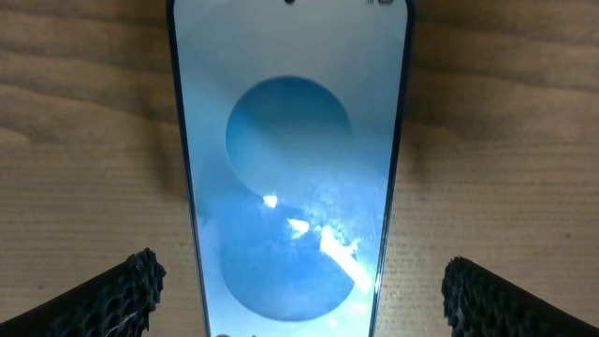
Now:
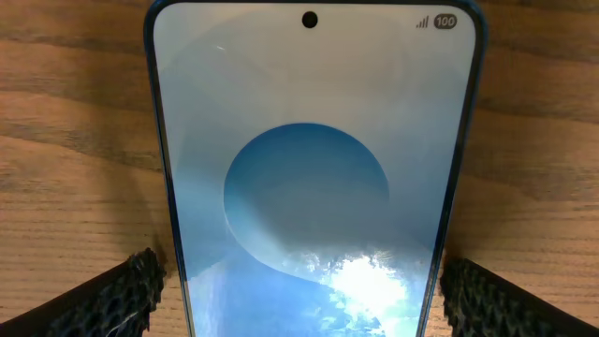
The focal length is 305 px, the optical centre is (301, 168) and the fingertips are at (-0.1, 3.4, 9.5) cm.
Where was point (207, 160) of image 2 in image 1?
[212, 110]
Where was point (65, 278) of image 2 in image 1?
[92, 220]
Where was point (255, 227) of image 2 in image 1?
[250, 163]
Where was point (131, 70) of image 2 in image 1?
[154, 40]
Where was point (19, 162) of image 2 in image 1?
[58, 117]
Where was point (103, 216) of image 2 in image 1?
[126, 163]
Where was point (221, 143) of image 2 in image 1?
[223, 93]
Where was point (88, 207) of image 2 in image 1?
[113, 155]
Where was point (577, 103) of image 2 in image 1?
[488, 63]
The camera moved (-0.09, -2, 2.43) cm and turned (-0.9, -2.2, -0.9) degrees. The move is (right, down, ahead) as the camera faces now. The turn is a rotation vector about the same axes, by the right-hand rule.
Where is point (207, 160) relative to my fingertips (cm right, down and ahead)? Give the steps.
Match in image 1: (212, 110)
Lens distortion: small
Without the rotation = (212, 110) rotated by (0.9, 2.2, 0.9) degrees = (225, 104)
Shift in y = 104 − 160 = -56 px
Pixels from centre = 104 − 168 = -64 px
Depth = (focal length × move down − pixels from centre × move ahead) ÷ shift = (305 × (-2) − (-64) × 2.43) ÷ (-56) = (-610 − (-155.52)) ÷ (-56) = -454.48 ÷ (-56) = 8.1 cm
Right of the camera = (x − centre x) × depth ÷ focal length = (207 − 301) × 8.1 ÷ 305 = -2.5 cm
Down from the camera = (y − centre y) × depth ÷ focal length = (160 − 168) × 8.1 ÷ 305 = -0.2 cm
Offset = (right, down, depth) − fingertips = (-2.5, -0.2, 8.1) − (-0.1, 3.4, 9.5) = (-2.4, -3.6, -1.4) cm
Is that point where the fingertips would close? no
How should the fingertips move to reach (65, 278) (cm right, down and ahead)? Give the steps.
Match in image 1: (92, 220)
Lens distortion: small
Without the rotation = (92, 220) rotated by (0.9, 2.2, 0.9) degrees = (109, 211)
Shift in y = 211 − 278 = -67 px
Pixels from centre = 211 − 168 = 43 px
Depth = (focal length × move down − pixels from centre × move ahead) ÷ shift = (305 × (-2) − 43 × 2.43) ÷ (-67) = (-610 − 104.49) ÷ (-67) = -714.49 ÷ (-67) = 10.7 cm
Right of the camera = (x − centre x) × depth ÷ focal length = (65 − 301) × 10.7 ÷ 305 = -8.3 cm
Down from the camera = (y − centre y) × depth ÷ focal length = (278 − 168) × 10.7 ÷ 305 = 3.9 cm
Offset = (right, down, depth) − fingertips = (-8.3, 3.9, 10.7) − (-0.1, 3.4, 9.5) = (-8.2, 0.5, 1.2) cm
Is that point where the fingertips would close? no
